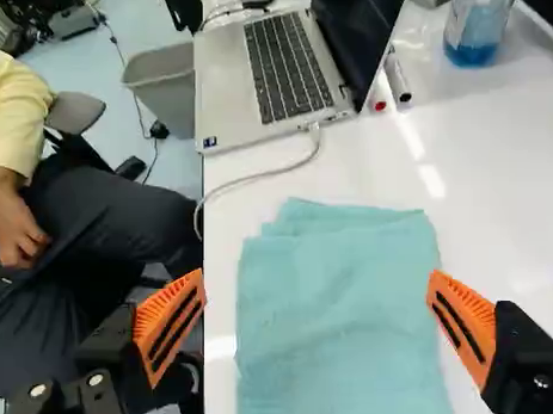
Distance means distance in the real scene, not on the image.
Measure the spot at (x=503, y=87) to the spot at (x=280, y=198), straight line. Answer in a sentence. In the real scene, the spot at (x=503, y=87) and the spot at (x=280, y=198) are separated by 0.332 m, point to point.
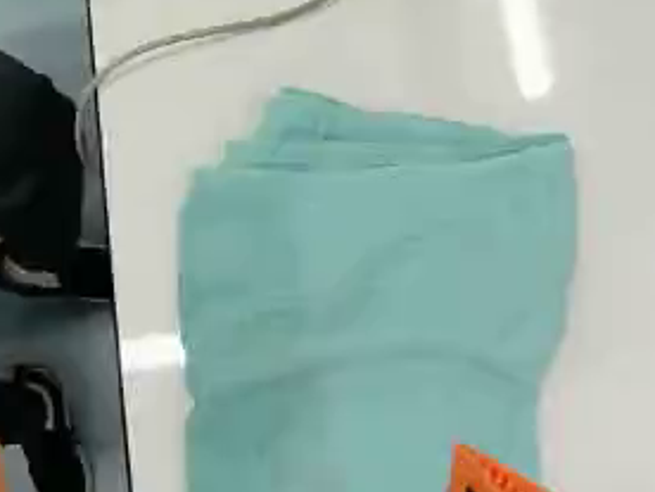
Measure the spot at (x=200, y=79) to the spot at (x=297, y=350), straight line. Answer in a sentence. In the real scene, the spot at (x=200, y=79) and the spot at (x=297, y=350) are separated by 0.173 m, point to point.
